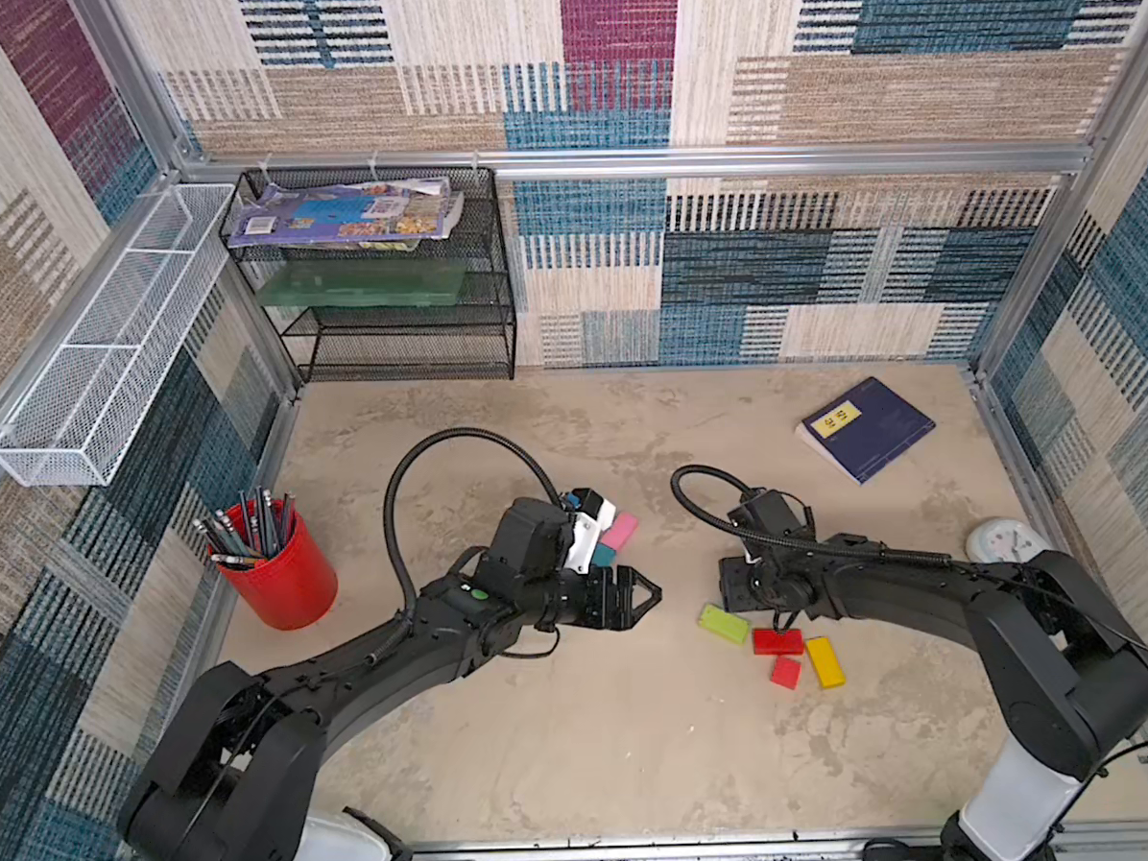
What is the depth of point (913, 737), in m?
0.857
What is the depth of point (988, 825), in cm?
63.1
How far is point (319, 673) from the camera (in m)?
0.498
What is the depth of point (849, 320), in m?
1.212
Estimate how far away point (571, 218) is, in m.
1.052
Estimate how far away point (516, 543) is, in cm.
67.7
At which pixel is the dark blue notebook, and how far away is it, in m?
(869, 425), 1.148 m
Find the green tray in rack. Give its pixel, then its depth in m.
(394, 283), 1.029 m
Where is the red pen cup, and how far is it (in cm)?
(259, 546), 90.3 cm
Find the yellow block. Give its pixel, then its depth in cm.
(828, 667), 90.2 cm
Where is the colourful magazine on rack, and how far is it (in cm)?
(395, 213), 84.3 cm
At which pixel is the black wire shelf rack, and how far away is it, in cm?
(361, 274), 103.9 cm
